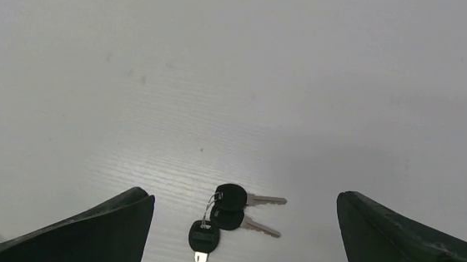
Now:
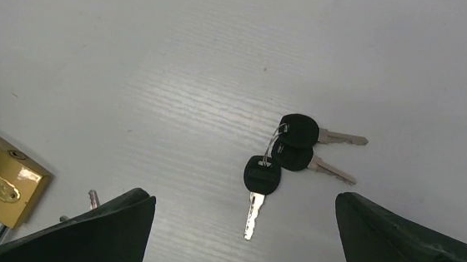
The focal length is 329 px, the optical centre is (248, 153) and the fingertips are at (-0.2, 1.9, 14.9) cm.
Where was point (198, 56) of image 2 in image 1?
[146, 143]
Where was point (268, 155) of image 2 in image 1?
[207, 219]
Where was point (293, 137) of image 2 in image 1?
[227, 202]
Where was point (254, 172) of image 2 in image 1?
[197, 234]
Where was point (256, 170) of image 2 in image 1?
[198, 232]
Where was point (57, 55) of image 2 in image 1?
[22, 148]
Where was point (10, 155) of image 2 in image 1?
out of view
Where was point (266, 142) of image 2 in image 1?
[205, 208]
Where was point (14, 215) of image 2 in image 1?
out of view
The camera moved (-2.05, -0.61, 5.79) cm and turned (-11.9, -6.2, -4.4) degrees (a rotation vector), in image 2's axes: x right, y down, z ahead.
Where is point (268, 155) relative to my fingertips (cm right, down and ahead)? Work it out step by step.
In image 1: (207, 219)
Lens distortion: small
With the camera's turn undone = (207, 219) rotated by (11.9, 6.2, 4.4) degrees = (241, 148)
Shift in x = 241 - 268 = -27 px
Pixels from centre = 241 - 248 = -7 px
Depth = (focal length * move right - pixels from centre * move ahead) / shift = (329 * (-2.05) - (-7) * 5.79) / (-27) = (-674.45 - (-40.53)) / (-27) = -633.92 / (-27) = 23.5 cm
Right of the camera = (x - centre x) * depth / focal length = (268 - 248) * 23.5 / 329 = 1.4 cm
Down from the camera = (y - centre y) * depth / focal length = (155 - 153) * 23.5 / 329 = 0.1 cm
Offset = (right, down, depth) - fingertips = (1.4, 0.1, 23.5) - (-0.2, 1.9, 14.9) = (1.6, -1.8, 8.6) cm
Between the fingers? no
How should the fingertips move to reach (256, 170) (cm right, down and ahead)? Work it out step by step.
In image 1: (198, 232)
Lens distortion: small
With the camera's turn undone = (198, 232) rotated by (11.9, 6.2, 4.4) degrees = (232, 159)
Shift in x = 232 - 256 = -24 px
Pixels from centre = 232 - 248 = -16 px
Depth = (focal length * move right - pixels from centre * move ahead) / shift = (329 * (-2.05) - (-16) * 5.79) / (-24) = (-674.45 - (-92.64)) / (-24) = -581.81 / (-24) = 24.2 cm
Right of the camera = (x - centre x) * depth / focal length = (256 - 248) * 24.2 / 329 = 0.6 cm
Down from the camera = (y - centre y) * depth / focal length = (170 - 153) * 24.2 / 329 = 1.3 cm
Offset = (right, down, depth) - fingertips = (0.6, 1.3, 24.2) - (-0.2, 1.9, 14.9) = (0.8, -0.6, 9.3) cm
Between the fingers? no
